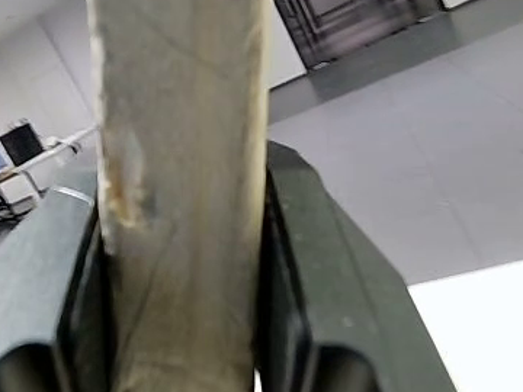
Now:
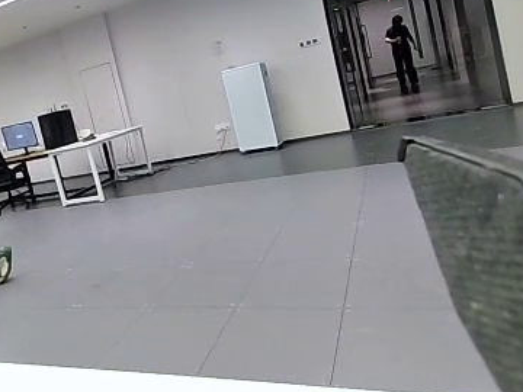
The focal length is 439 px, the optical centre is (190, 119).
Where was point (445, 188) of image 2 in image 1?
on the gripper
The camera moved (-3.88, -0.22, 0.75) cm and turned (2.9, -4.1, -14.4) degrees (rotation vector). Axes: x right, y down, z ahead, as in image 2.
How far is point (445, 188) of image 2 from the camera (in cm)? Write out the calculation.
In image 1: it moves with the camera, so can't triangulate
Estimated depth ~ 8.1 cm
